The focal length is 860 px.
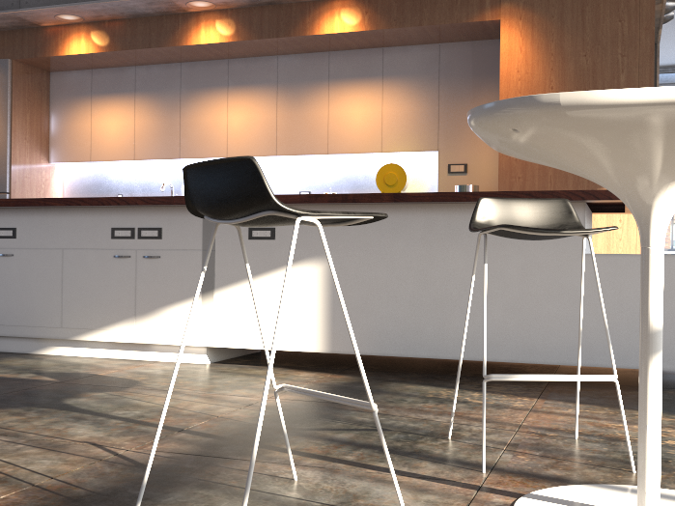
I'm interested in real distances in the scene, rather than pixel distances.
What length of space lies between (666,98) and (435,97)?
5612mm

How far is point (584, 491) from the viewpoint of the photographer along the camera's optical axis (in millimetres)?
2260

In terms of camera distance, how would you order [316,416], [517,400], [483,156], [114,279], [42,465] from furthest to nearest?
1. [483,156]
2. [114,279]
3. [517,400]
4. [316,416]
5. [42,465]

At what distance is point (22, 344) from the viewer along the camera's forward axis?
533 cm

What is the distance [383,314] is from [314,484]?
7.45ft

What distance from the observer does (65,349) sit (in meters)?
5.23

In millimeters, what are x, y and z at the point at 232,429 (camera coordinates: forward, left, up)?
(3034, 375, -628)

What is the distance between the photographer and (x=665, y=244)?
1476 centimetres

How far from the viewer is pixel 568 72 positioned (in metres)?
6.29

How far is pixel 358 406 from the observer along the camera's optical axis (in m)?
2.03

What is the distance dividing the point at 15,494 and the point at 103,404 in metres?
1.37

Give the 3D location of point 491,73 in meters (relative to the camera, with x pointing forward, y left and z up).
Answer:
(7.03, -1.25, 1.46)

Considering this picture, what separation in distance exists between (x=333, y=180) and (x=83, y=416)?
4.74m

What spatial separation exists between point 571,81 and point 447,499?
186 inches

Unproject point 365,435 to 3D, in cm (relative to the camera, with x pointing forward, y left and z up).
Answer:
(298, -10, -63)

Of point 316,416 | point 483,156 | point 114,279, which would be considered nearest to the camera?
point 316,416

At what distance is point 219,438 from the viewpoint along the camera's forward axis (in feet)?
9.40

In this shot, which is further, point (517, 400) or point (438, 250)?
point (438, 250)

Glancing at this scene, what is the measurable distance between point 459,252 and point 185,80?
435cm

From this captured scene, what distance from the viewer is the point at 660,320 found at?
2.02m

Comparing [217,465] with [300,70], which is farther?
[300,70]

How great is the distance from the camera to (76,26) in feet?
25.1

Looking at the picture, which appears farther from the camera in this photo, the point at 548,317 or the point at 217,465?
the point at 548,317
